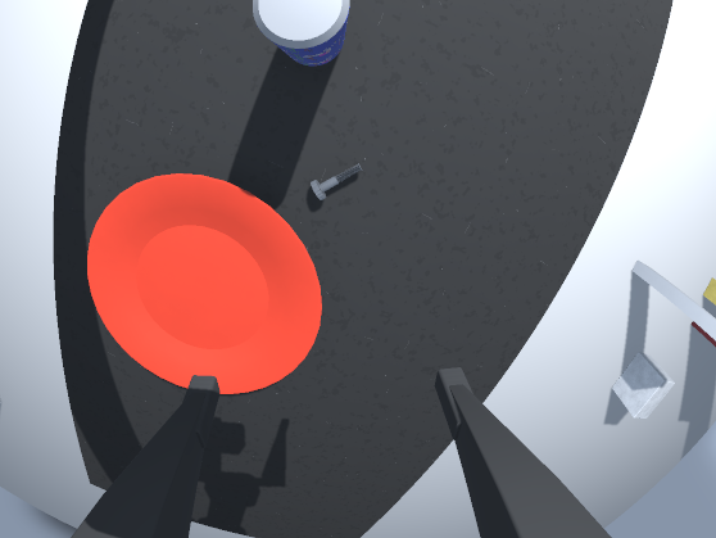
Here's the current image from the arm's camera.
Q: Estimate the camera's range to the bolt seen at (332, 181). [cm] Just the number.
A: 32.8
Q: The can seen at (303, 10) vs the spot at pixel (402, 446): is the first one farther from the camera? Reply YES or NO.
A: NO
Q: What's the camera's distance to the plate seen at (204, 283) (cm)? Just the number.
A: 37.6
